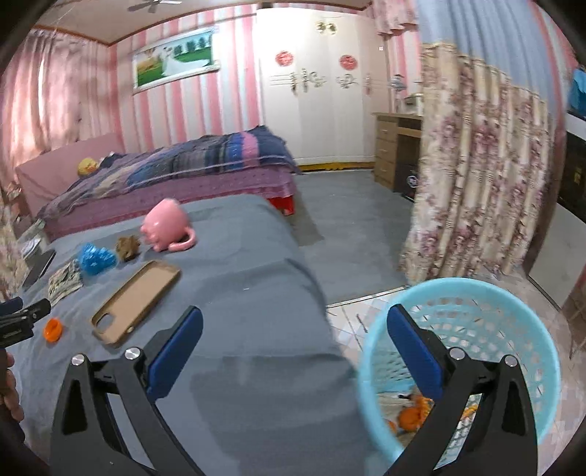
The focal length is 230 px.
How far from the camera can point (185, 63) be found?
2.090m

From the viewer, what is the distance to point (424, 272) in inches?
30.81

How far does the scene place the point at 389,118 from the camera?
5.627ft

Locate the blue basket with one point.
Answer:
(512, 293)

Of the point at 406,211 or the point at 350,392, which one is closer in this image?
the point at 350,392

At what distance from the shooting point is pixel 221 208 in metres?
0.456

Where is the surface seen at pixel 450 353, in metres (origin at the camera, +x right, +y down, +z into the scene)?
(0.056, 0.041, 0.059)

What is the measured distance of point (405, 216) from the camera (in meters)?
1.513

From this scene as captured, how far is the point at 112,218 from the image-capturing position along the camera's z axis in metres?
1.109

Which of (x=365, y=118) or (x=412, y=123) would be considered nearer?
(x=412, y=123)

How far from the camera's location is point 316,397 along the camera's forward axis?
0.147 metres

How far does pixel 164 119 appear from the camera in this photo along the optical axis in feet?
8.084

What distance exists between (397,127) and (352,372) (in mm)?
2015

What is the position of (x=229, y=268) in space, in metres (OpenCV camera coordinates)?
(-0.084, 0.038, 0.287)

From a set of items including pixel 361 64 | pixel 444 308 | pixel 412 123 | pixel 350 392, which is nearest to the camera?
pixel 350 392

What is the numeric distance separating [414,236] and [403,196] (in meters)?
1.264

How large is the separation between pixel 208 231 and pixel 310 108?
2.414 metres

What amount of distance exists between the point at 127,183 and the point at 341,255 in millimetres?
1344
